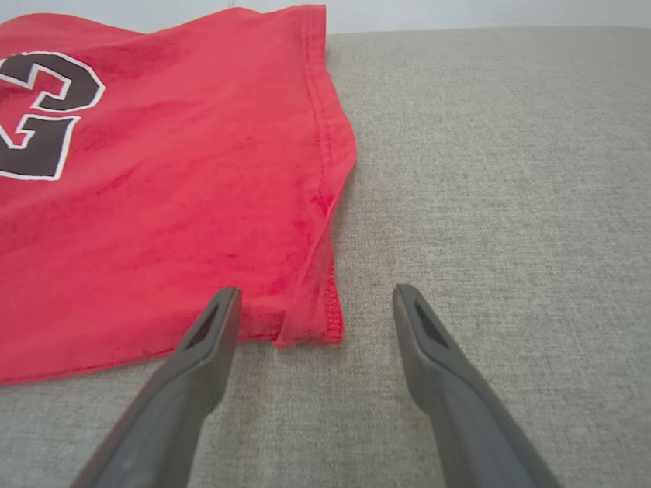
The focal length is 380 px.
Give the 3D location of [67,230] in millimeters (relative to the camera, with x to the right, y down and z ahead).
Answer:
(-107, -6, 159)

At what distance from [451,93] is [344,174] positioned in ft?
0.35

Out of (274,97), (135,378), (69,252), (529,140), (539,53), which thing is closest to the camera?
(135,378)

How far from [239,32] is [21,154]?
168 millimetres

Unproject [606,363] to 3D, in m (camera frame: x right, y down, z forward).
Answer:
(0.088, 0.037, 0.110)

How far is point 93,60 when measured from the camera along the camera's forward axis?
0.24 metres

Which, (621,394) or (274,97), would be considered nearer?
(621,394)

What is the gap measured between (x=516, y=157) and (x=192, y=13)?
1.635 ft

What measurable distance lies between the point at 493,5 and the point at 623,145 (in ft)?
1.30

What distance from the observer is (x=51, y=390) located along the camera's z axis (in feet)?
0.39

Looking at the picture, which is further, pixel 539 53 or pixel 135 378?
pixel 539 53

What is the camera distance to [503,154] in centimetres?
18.1

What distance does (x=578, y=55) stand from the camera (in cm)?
27.2

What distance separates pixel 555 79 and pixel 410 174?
14.2 cm

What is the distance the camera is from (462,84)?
0.24 metres

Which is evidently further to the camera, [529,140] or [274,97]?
[274,97]

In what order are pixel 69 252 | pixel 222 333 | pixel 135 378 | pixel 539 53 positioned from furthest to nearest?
pixel 539 53, pixel 69 252, pixel 135 378, pixel 222 333

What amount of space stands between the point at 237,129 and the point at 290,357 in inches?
4.82

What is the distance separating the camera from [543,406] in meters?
0.10

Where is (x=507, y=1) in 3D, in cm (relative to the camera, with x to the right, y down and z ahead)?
(22.4, -29.7, 48.3)

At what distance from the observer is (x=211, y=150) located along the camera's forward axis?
0.600 feet

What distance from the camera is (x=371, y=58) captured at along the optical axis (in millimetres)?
281

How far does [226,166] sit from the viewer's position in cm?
17.6
